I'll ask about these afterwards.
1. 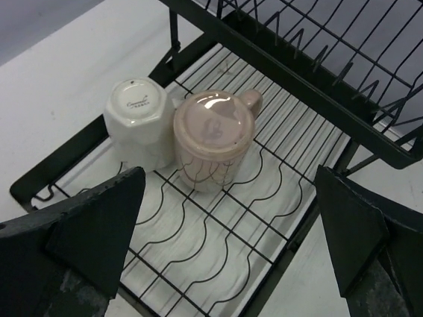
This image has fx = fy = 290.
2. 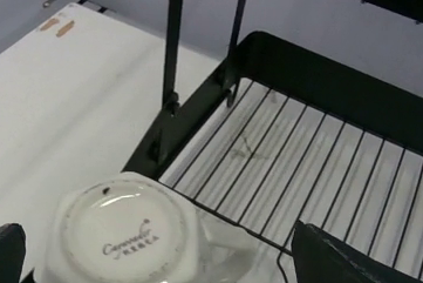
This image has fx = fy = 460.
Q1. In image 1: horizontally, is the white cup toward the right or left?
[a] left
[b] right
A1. [a]

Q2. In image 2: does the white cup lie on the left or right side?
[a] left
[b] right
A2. [a]

